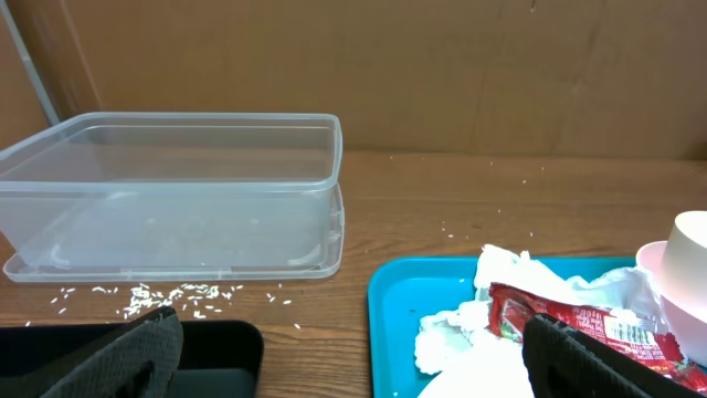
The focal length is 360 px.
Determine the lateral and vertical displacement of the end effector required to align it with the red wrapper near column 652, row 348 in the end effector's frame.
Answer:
Right by 8.6 in, down by 5.5 in
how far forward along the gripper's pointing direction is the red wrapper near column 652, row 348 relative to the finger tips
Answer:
About 4.5 in
